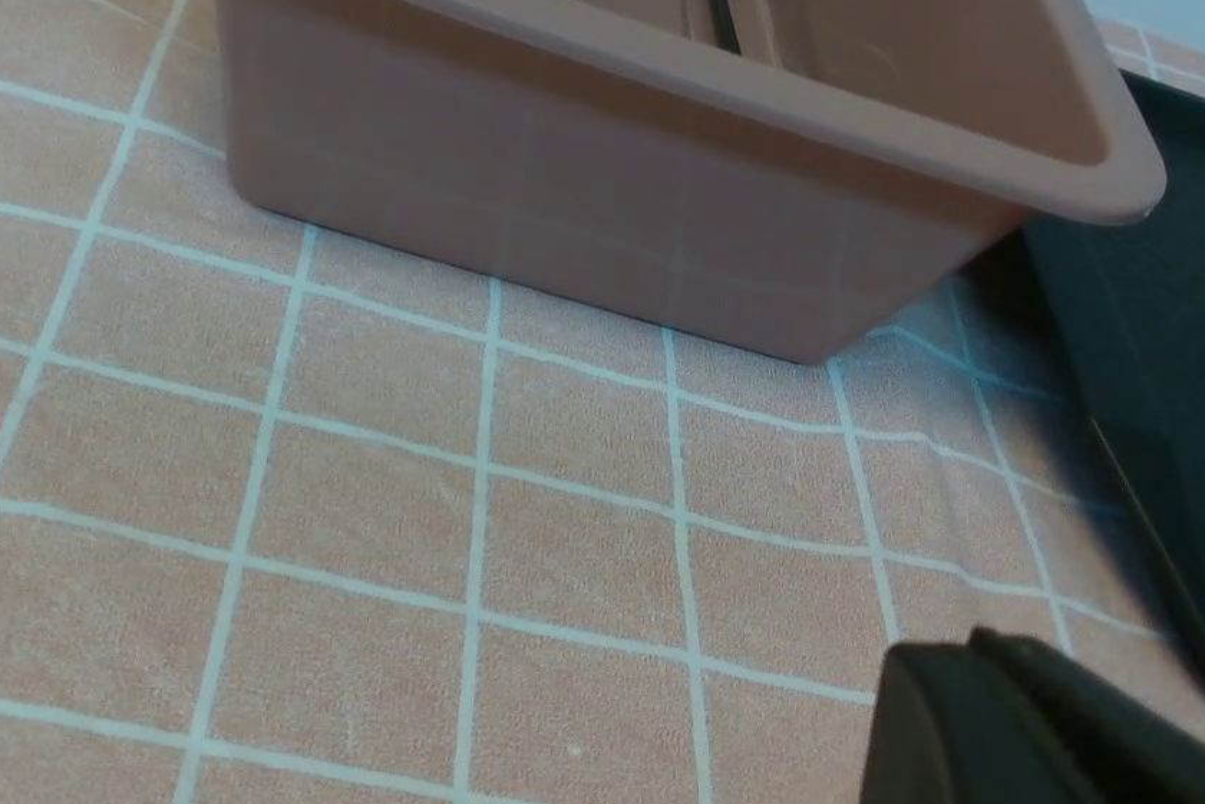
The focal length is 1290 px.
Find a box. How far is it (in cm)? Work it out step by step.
Location: (627, 197)
Endpoints: (224, 123), (1144, 123)
Size in pixels = 1144 − 224 = 920 px
Actual size ≈ 20.4 cm
Distance = focal length × actual size / size in pixels = 1290 × 20.4 / 920 = 28.6 cm
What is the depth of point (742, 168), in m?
0.273
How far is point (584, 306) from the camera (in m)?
0.325
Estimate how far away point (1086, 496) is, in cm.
34.0
